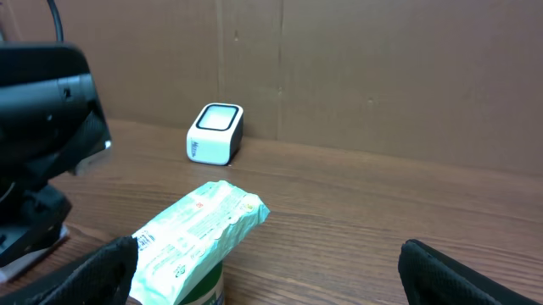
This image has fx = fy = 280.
[request] Nudging the barcode so it sits nearer the image's vertical centre line means moving it which way, left or right? Answer in JSON.
[reply] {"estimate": "right"}
[request] Does dragging the barcode rightward take it away from the middle of the image? Answer in JSON.
[reply] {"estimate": "no"}
